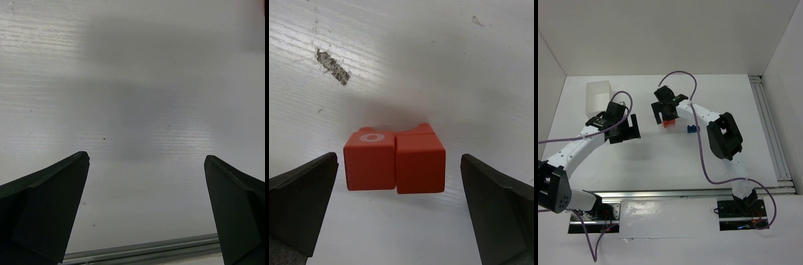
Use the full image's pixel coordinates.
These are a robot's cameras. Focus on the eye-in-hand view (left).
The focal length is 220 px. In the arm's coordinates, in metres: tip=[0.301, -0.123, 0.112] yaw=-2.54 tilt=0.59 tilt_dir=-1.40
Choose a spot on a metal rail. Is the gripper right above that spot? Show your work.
Metal rail: at (143, 253)
Spot straight below the gripper: (124, 119)
Gap right in the image ≈ 0.021 m
Gap up in the image ≈ -0.212 m
Image right, in the arm's axes = (cos(yaw), sin(yaw)) = (cos(-2.54), sin(-2.54)) = (-0.824, -0.566)
Image up, in the arm's axes = (-sin(yaw), cos(yaw)) = (0.566, -0.824)
Move = gap right · image right + gap up · image up = 0.021 · (-0.824, -0.566) + (-0.212) · (0.566, -0.824) = (-0.137, 0.163) m
New position = tip + move = (0.301, -0.123) + (-0.137, 0.163) = (0.164, 0.040) m
Length of the move = √((-0.137)² + 0.163²) = 0.213 m
Lined up (within 0.02 m)? 0.213 ≥ 0.02, so no
